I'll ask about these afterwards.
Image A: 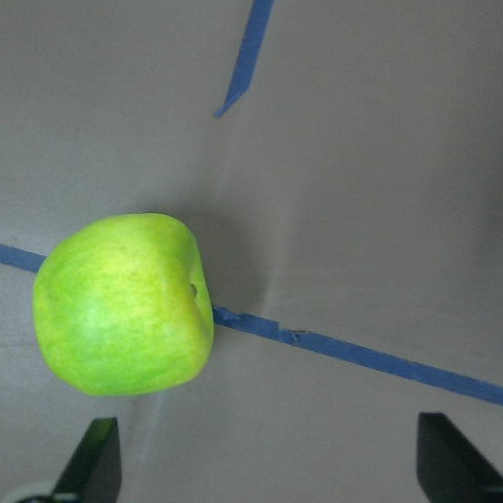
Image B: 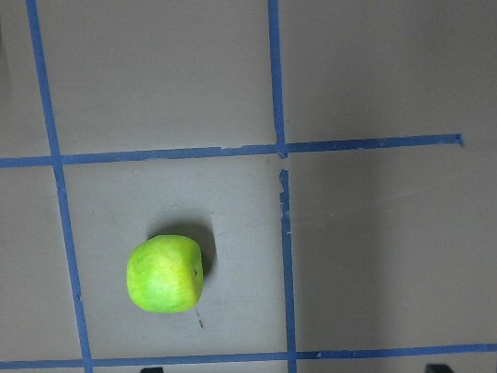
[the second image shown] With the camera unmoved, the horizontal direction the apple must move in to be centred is right.
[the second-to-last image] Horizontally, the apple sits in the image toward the left.
